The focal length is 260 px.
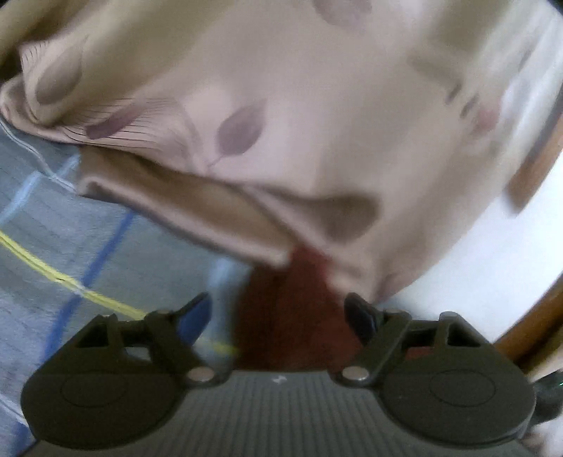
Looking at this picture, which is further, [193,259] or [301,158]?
[301,158]

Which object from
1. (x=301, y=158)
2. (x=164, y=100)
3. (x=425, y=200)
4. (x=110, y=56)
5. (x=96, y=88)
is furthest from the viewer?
(x=425, y=200)

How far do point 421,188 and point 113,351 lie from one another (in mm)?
405

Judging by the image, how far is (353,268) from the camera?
397 mm

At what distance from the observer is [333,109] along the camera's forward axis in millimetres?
296

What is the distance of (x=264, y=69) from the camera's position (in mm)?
278

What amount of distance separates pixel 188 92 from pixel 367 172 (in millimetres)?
236

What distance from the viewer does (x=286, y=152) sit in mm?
316

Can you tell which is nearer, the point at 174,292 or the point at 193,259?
the point at 174,292

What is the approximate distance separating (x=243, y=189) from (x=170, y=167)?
9.6 cm

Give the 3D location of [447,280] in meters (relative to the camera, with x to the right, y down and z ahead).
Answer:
(0.362, 0.099, 0.468)

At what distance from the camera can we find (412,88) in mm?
252

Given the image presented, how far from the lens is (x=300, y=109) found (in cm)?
30.0

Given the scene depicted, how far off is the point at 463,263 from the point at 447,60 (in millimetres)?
402

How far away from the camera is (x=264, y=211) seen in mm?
341

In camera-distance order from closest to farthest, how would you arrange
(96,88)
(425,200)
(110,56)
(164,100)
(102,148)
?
(110,56) < (96,88) < (102,148) < (164,100) < (425,200)

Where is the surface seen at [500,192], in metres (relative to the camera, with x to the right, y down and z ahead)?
(0.402, -0.074, 0.342)

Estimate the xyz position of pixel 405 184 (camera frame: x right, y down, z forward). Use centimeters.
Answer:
(15.8, -6.0, 29.2)

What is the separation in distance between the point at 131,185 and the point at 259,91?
0.620 feet

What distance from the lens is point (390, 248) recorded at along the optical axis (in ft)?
1.313

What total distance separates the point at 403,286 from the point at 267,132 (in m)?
0.321

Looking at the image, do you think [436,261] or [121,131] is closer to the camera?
[121,131]

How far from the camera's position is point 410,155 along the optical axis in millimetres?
270
